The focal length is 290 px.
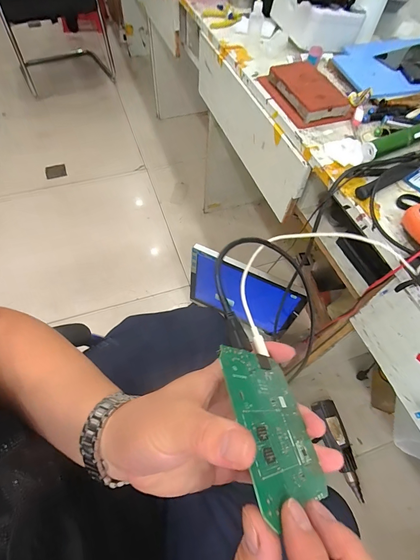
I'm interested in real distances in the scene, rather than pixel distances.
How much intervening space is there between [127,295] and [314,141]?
924mm

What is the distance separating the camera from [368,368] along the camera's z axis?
111.9 cm

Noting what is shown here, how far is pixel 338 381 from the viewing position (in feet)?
3.657

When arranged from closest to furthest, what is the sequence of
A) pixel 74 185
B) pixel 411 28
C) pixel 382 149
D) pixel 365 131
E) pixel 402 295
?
pixel 402 295
pixel 382 149
pixel 365 131
pixel 411 28
pixel 74 185

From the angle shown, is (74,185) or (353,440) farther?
(74,185)

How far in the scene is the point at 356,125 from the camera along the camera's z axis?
2.007 feet

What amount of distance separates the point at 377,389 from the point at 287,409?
107.6cm

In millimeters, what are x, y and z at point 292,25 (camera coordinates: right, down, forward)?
(198, -625, 750)

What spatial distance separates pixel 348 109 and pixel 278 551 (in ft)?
2.365

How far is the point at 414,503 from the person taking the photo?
0.935 metres

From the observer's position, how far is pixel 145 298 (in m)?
1.249

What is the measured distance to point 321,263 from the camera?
119.7 cm

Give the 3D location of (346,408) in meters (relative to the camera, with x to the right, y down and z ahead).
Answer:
(0.499, 0.482, 1.063)

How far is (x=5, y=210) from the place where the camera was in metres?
1.540

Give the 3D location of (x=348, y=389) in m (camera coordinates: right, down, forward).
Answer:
(0.524, 0.424, 1.101)

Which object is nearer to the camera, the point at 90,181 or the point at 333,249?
the point at 333,249

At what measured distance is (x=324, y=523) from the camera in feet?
0.472

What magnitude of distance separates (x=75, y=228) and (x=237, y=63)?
128.7 cm

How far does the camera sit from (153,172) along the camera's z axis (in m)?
1.721

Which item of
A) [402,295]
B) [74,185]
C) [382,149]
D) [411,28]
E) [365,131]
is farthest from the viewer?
[74,185]

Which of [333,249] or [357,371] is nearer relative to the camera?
[333,249]

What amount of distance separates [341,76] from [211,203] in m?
0.807

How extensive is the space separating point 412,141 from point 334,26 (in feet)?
1.345
